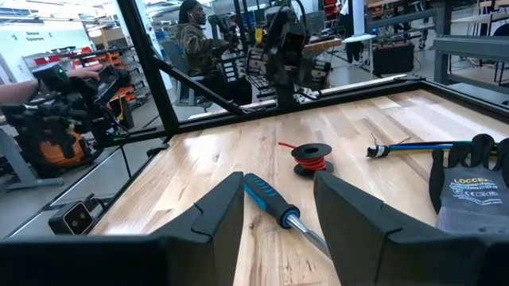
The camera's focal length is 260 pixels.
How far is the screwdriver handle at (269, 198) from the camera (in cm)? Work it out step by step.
True size ≈ 3.1 cm
Edge pixels: (261, 208), (276, 191)
Size in pixels = √((276 − 261)² + (208 − 191)²) = 23 px
Distance = focal length × true size / size in pixels = 260 × 3.1 / 23 = 35.0 cm
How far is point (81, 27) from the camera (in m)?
4.42
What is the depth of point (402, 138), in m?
0.48
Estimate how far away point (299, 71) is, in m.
0.54
